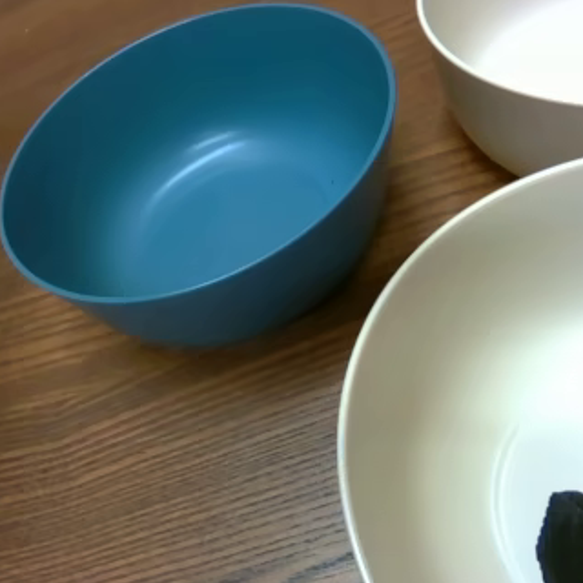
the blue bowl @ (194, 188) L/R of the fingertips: left
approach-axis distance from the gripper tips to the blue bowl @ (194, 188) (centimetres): 23.0
